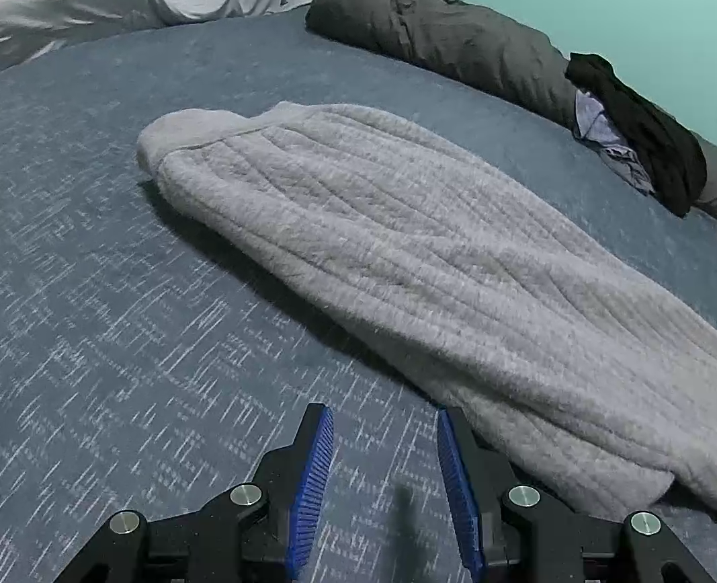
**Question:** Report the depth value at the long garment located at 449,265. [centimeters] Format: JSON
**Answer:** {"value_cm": 21.4}

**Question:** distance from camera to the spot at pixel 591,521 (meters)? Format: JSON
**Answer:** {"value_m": 0.068}

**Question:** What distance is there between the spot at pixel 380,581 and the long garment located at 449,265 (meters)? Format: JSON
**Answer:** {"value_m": 0.156}

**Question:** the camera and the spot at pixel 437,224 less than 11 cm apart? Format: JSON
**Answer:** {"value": false}

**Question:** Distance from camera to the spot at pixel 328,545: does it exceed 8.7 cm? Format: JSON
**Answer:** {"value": true}

